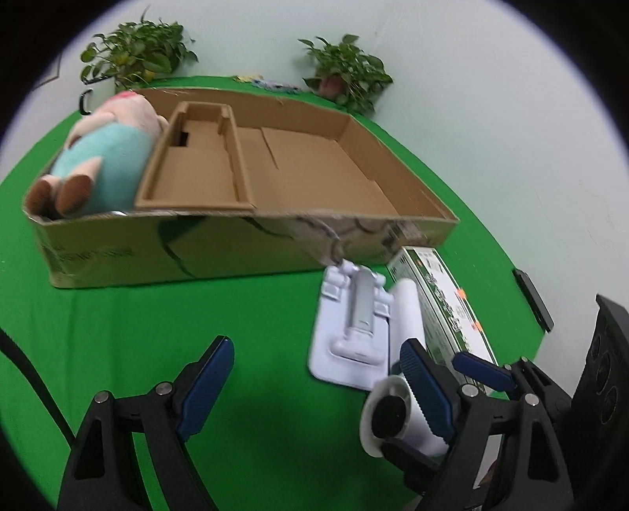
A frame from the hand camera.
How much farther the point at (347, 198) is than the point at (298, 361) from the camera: 15.7 cm.
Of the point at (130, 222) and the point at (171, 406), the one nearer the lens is the point at (171, 406).
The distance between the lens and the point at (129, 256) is 12.5 cm.
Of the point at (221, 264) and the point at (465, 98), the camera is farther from the point at (465, 98).
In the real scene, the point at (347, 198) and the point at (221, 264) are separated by 21.4 cm, point to point.
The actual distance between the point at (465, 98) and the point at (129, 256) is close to 92.1 cm.
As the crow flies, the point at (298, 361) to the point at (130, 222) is 14.5 cm.
